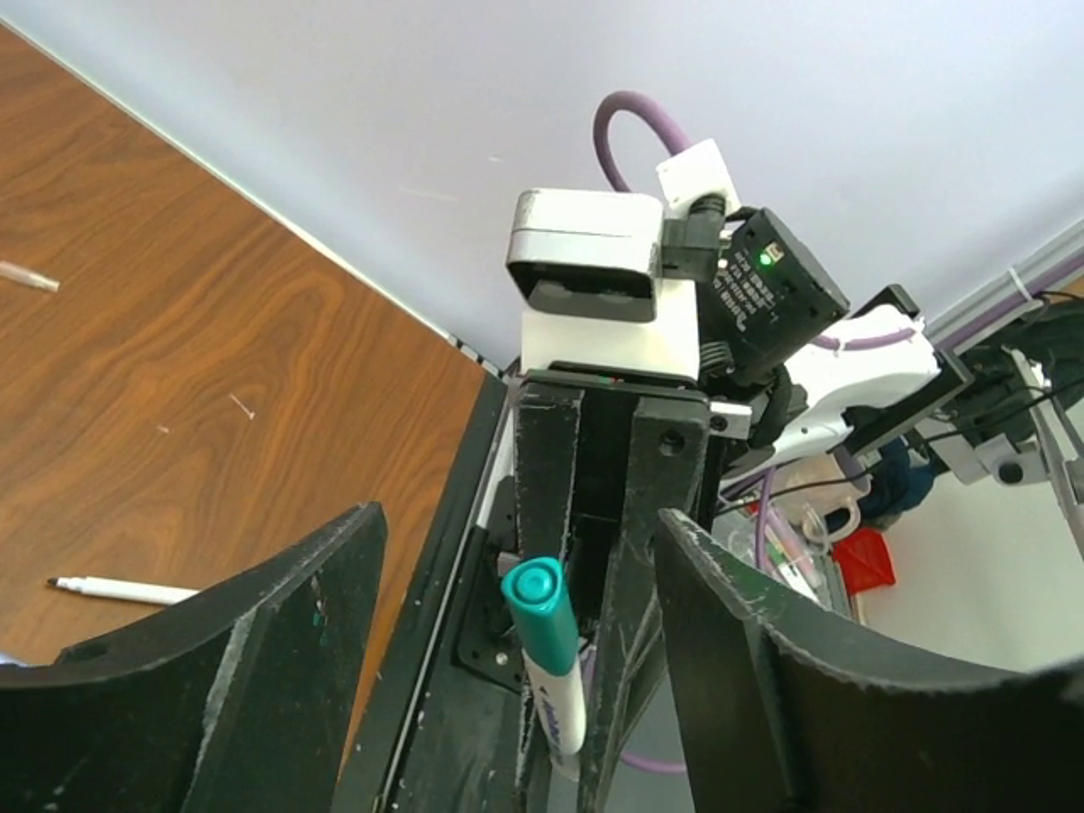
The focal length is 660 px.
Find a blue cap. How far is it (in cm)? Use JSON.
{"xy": [536, 591], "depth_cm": 12.7}
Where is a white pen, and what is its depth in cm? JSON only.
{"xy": [107, 588], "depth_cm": 36.7}
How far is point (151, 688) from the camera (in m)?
0.06
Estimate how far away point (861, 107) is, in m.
0.56
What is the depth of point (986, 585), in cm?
230.8
